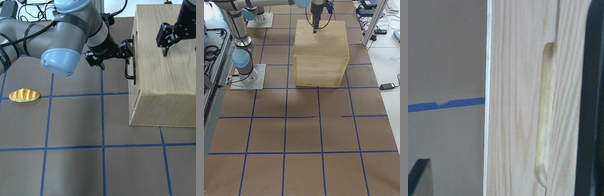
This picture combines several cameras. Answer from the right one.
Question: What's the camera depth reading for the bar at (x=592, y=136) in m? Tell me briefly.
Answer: 0.133 m, roughly.

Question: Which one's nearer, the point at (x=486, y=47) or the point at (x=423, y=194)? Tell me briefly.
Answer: The closer one is the point at (x=423, y=194).

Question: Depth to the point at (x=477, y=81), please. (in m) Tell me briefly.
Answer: I'd say 0.357 m.

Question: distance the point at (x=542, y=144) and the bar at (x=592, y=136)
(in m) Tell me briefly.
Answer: Somewhere around 0.105 m.

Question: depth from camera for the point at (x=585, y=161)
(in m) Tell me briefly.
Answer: Approximately 0.137 m.

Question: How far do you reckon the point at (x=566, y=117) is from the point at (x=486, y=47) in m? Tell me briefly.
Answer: The distance is about 0.185 m.

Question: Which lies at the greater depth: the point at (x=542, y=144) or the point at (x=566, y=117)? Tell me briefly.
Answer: The point at (x=542, y=144), I'd say.

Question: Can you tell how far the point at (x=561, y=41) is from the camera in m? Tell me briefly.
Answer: Estimated at 0.202 m.

